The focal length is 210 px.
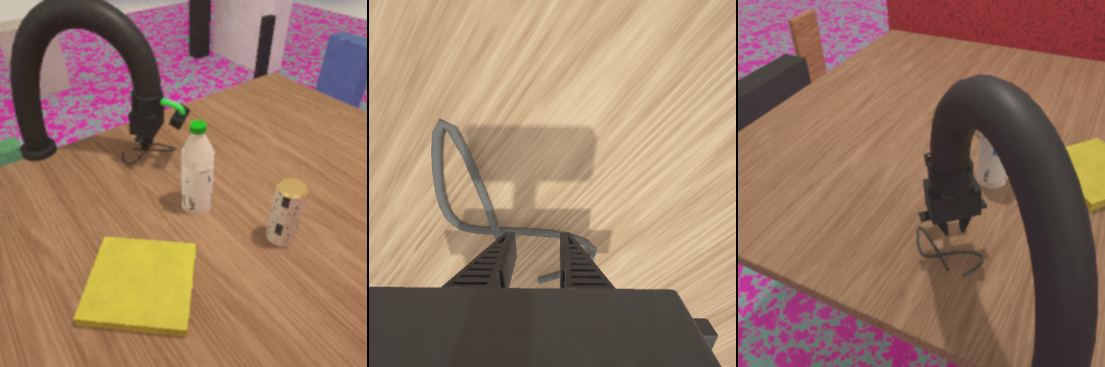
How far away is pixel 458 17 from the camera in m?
0.100

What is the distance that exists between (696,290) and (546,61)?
0.228 metres

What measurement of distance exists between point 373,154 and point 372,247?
3.07 inches

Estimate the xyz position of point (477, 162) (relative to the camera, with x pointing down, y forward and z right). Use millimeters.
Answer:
(-13, 132, -46)

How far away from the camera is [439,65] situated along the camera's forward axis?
0.356 feet

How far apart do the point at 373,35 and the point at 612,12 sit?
0.113 meters

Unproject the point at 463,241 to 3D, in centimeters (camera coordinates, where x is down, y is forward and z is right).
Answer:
(4.3, 16.1, -6.6)

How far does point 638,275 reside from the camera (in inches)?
7.20

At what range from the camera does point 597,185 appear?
0.141 meters

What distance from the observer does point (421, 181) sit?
0.138 meters

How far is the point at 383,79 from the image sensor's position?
0.111m

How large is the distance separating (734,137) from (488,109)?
0.148 metres

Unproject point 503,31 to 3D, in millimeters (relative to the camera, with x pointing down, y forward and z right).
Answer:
(-72, 102, -23)

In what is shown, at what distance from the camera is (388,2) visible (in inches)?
3.83

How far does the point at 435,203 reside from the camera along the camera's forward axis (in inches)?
5.74

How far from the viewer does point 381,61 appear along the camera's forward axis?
108mm
